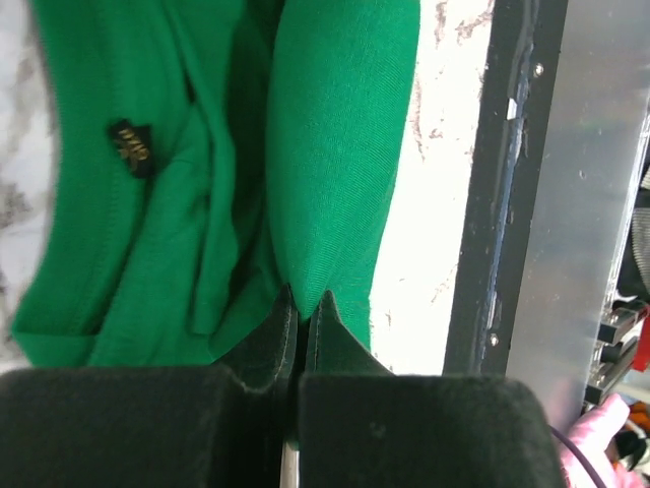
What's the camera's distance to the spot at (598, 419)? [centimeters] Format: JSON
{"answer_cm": 72.5}
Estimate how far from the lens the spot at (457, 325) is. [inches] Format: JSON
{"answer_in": 13.0}
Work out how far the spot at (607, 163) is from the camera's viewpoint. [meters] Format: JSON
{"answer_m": 0.533}
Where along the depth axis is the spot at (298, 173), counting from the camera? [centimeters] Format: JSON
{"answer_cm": 11.8}
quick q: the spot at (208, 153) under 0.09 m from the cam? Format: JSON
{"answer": false}
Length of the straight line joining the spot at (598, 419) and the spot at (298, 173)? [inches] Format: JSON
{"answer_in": 33.8}
